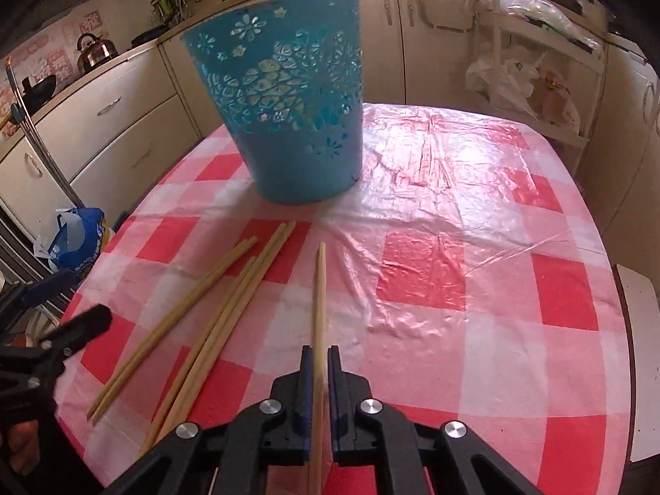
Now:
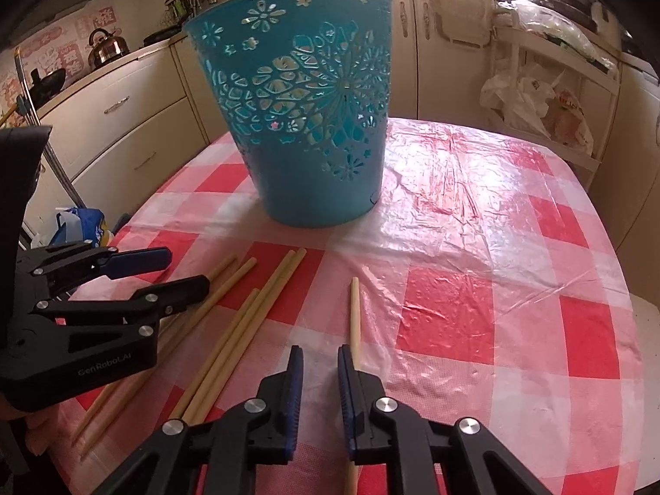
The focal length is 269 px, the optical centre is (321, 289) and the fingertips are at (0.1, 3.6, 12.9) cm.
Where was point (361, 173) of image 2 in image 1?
[341, 154]
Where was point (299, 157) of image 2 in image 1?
[285, 143]
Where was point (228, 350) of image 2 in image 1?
[229, 310]
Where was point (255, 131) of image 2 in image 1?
[246, 122]
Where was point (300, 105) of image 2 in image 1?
[284, 99]
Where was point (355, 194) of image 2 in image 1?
[337, 172]
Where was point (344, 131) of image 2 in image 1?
[322, 118]
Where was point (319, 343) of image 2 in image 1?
[308, 297]
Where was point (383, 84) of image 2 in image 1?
[355, 75]
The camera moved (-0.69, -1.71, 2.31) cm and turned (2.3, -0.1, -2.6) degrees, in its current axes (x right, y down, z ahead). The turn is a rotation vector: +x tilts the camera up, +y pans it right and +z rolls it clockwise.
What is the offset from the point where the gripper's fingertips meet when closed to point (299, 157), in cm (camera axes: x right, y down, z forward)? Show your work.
Same point in image 1: (285, 143)
Lens distortion: too large to triangulate
Depth by eye ≈ 14.1 cm
Right of the camera ≈ -1.3 cm
Down from the camera ≈ -7.6 cm
Offset = (right, down, depth) - fingertips = (-1.3, -7.6, 14.1) - (0.1, 3.6, 12.9) = (-1.4, -11.2, 1.2) cm
Between the fingers? no
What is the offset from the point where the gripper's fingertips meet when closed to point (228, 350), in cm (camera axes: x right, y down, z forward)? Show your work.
Same point in image 1: (229, 310)
Lens distortion: too large to triangulate
Depth by eye ≈ 13.9 cm
Right of the camera ≈ -5.1 cm
Down from the camera ≈ 3.4 cm
Offset = (right, down, depth) - fingertips = (-5.1, 3.4, 13.9) - (0.1, 3.6, 12.9) = (-5.2, -0.2, 1.0) cm
Between the fingers? no
